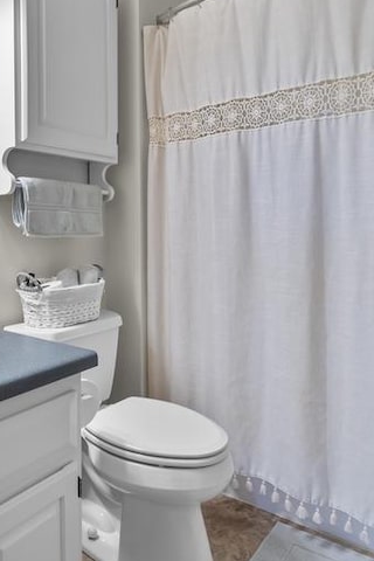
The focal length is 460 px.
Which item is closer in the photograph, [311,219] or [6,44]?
[6,44]

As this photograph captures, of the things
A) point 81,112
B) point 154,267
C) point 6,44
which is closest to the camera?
point 6,44

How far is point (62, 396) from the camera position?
109 centimetres

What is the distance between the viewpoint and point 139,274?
1.96 meters

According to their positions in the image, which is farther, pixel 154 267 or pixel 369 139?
pixel 154 267

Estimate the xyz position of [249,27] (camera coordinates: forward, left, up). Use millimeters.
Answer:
(1630, -220, 925)

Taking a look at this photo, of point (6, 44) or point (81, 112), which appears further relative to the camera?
point (81, 112)

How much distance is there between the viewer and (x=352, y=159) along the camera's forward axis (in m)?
1.53

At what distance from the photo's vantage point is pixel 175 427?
152 centimetres

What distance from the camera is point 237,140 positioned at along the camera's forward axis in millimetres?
1708

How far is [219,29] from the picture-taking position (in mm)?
1692

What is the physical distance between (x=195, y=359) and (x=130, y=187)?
0.76 meters

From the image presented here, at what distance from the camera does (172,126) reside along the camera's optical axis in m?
1.84

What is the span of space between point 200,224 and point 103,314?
0.52 m

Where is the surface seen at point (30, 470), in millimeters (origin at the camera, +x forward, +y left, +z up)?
(1026, 353, -417)

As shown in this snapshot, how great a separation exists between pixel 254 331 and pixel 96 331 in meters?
0.58

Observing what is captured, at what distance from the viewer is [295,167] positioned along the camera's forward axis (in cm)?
162

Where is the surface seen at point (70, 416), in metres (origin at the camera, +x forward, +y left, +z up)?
(1.13, 0.29, -0.33)

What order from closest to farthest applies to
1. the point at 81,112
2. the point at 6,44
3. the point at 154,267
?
the point at 6,44 < the point at 81,112 < the point at 154,267

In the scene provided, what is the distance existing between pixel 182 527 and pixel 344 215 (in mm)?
1075

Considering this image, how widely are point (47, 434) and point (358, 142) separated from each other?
1.26 meters

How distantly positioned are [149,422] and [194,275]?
0.61 meters

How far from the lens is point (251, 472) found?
71.9 inches
